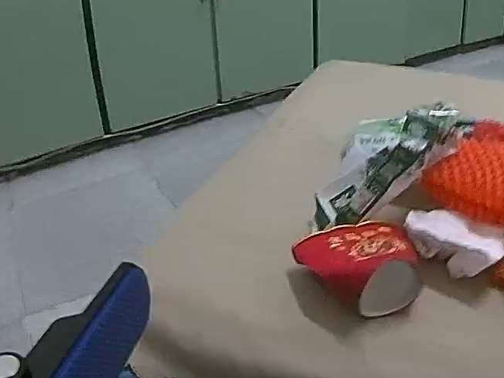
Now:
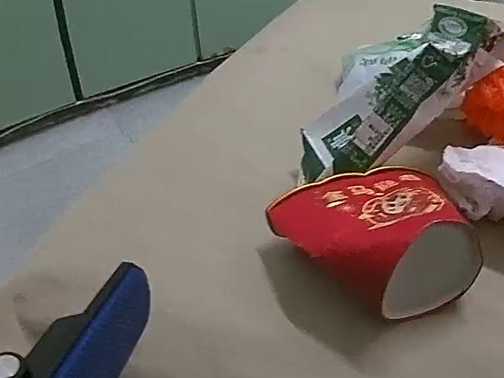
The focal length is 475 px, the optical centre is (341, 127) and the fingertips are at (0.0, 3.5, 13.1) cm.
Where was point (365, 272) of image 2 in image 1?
[349, 287]
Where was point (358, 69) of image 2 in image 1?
[356, 146]
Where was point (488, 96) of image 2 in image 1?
[435, 177]
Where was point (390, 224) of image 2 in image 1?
[367, 258]
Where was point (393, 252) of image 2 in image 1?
[365, 276]
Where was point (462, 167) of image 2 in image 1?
[417, 225]
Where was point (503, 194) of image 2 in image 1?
[442, 244]
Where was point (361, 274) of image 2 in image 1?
[347, 288]
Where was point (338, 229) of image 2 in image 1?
[335, 261]
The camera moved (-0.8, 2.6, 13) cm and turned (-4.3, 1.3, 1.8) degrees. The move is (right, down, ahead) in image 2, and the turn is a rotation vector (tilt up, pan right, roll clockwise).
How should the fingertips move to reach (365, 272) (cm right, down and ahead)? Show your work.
In image 1: (349, 287)
Lens distortion: too large to triangulate
Depth by eye ≈ 17.1 cm
Right of the camera ≈ 0.9 cm
Down from the camera ≈ 5.4 cm
From the fingertips = (right, down, depth) − fingertips = (0.9, 5.4, 17.1) − (0.0, 3.5, 13.1) = (0.9, 1.9, 4.0) cm
Would the fingertips close on that exact spot? no
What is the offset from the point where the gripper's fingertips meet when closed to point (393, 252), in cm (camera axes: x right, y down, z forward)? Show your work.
In image 1: (365, 276)
Lens distortion: small
With the camera's turn undone = (365, 276) rotated by (4.3, -1.3, -1.8) degrees = (358, 237)
Shift in x = 358 − 393 = -35 px
Pixels from centre = 358 − 341 = 17 px
Depth = (focal length × move right − pixels from centre × move ahead) ÷ shift = (475 × (-0.8) − 17 × 13) ÷ (-35) = (-380 − 221) ÷ (-35) = -601 ÷ (-35) = 17.2 cm
Right of the camera ≈ 1.9 cm
Down from the camera ≈ 4.7 cm
From the fingertips = (right, down, depth) − fingertips = (1.9, 4.7, 17.2) − (0.0, 3.5, 13.1) = (1.9, 1.2, 4.1) cm
Would the fingertips close on that exact spot? no
